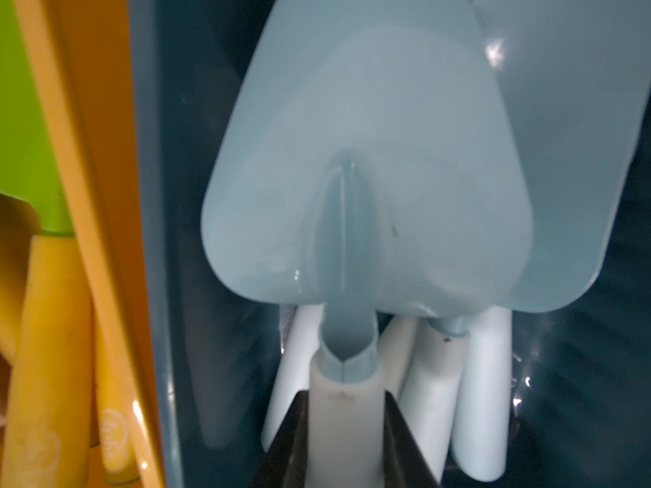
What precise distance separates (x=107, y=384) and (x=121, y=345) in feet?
0.211

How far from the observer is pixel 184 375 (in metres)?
0.086

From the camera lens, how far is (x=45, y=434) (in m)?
0.113

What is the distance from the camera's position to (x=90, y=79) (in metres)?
0.072

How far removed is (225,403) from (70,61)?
111 mm

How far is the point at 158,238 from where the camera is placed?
0.071 m

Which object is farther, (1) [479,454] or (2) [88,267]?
(1) [479,454]

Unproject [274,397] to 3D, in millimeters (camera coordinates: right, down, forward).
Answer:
(-23, 68, 131)

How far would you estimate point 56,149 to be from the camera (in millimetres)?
69

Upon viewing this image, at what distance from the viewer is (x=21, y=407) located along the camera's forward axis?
0.113 m

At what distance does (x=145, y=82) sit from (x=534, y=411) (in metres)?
0.195

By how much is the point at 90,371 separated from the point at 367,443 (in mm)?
123

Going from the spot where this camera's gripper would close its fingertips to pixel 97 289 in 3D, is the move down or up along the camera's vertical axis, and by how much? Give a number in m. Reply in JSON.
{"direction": "up", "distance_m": 0.040}

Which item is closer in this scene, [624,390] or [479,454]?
[624,390]

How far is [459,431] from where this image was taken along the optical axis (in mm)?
115

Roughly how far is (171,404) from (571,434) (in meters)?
0.160

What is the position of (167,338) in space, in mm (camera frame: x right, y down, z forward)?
(-43, 24, 78)

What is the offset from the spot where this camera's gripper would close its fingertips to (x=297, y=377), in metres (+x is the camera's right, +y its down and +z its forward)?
(-0.019, 0.004, 0.028)

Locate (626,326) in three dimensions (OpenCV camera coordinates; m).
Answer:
(0.113, 0.029, 0.095)

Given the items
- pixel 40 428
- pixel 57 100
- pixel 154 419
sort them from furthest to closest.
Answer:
pixel 40 428
pixel 154 419
pixel 57 100

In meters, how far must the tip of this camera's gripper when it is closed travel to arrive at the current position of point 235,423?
0.057

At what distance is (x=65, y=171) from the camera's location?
70 millimetres

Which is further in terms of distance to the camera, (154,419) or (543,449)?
(543,449)

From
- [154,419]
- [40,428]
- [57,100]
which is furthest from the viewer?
[40,428]

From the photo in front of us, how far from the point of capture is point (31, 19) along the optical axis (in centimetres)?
6.3

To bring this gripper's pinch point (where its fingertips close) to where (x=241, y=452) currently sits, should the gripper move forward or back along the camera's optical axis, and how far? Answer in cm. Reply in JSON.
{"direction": "forward", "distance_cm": 3.0}

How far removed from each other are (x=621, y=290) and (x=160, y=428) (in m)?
0.167
